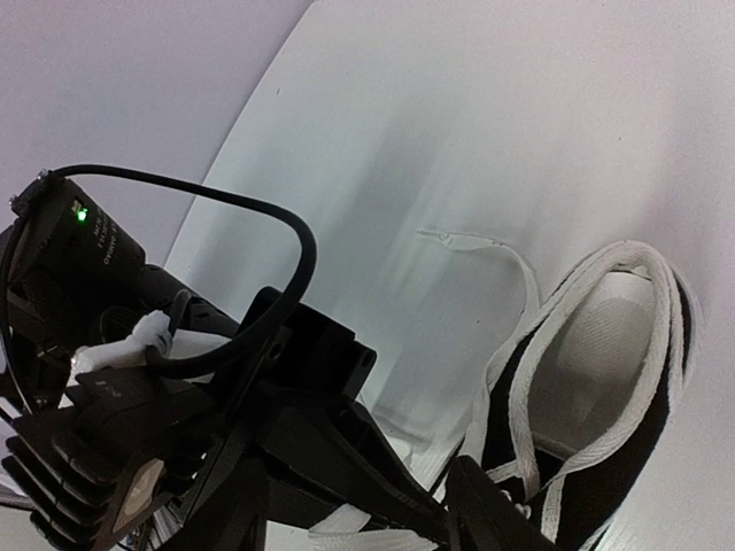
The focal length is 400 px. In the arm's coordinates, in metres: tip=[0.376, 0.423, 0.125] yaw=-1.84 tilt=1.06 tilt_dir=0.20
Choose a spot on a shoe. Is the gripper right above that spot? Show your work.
Shoe: pixel (621, 375)
Going straight down, the gripper lands at: (513, 450)
Offset right in the image ≈ 0.063 m
Offset up in the image ≈ 0.025 m
Image right, in the arm's axes = (cos(yaw), sin(yaw)) = (cos(-1.84), sin(-1.84)) = (-0.266, -0.964)
Image up, in the arm's axes = (-sin(yaw), cos(yaw)) = (0.964, -0.266)
Move = offset right · image right + offset up · image up = 0.063 · (-0.266, -0.964) + 0.025 · (0.964, -0.266) = (0.007, -0.067) m
Goal = tip + move = (0.376, 0.423) + (0.007, -0.067) = (0.383, 0.356) m
Length of the move = √(0.007² + (-0.067)²) = 0.067 m
Lined up (within 0.02 m)? 0.067 ≥ 0.02, so no
